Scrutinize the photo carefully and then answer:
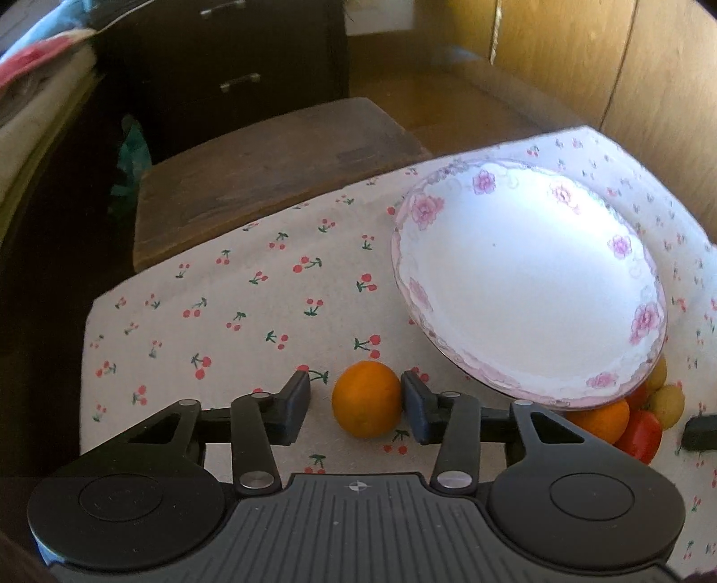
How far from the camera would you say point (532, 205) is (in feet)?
0.712

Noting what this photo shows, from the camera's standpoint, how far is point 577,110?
607 millimetres

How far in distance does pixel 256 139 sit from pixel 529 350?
309 mm

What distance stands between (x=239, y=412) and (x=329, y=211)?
0.582 ft

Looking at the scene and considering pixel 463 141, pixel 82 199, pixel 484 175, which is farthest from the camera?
pixel 463 141

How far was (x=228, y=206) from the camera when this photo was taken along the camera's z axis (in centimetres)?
25.0

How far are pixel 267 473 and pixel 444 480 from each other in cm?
3.7

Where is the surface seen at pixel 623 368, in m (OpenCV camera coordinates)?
(0.144, 0.035, 0.137)

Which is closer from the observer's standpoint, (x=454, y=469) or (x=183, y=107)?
(x=454, y=469)

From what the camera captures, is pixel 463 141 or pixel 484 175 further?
pixel 463 141

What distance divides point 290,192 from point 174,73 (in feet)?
1.969

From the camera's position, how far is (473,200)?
22.1 centimetres

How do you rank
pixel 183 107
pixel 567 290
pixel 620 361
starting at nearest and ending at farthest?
pixel 620 361 < pixel 567 290 < pixel 183 107

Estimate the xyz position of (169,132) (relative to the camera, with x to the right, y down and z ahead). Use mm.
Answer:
(-443, -402, 622)

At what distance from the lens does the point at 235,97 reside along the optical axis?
0.643 metres

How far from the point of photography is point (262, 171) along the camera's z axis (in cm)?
27.2

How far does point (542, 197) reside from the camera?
21.5cm

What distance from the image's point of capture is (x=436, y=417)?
98mm

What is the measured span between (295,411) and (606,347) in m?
0.179

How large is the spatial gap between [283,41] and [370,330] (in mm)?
745

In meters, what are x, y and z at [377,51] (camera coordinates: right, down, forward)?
(0.074, -0.936, 0.987)

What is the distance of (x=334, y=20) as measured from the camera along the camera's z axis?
1.896 feet

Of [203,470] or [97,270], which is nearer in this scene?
[203,470]
